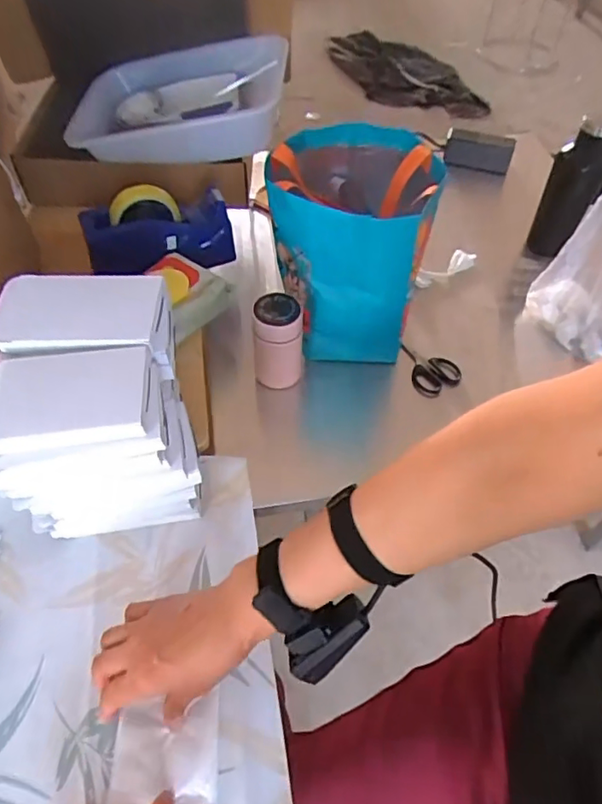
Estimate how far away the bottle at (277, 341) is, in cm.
74.5
